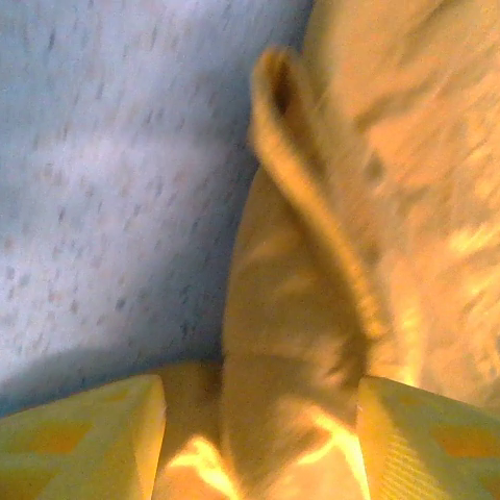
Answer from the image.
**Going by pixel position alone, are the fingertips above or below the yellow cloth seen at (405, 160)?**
The fingertips appear below the yellow cloth seen at (405, 160) in the camera image.

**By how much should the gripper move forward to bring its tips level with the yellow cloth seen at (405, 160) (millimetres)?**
143 mm ahead.

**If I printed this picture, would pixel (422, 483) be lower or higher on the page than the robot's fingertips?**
Pixel (422, 483) is lower in the picture.

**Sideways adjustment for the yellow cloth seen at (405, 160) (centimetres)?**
8 cm to the right, roughly.

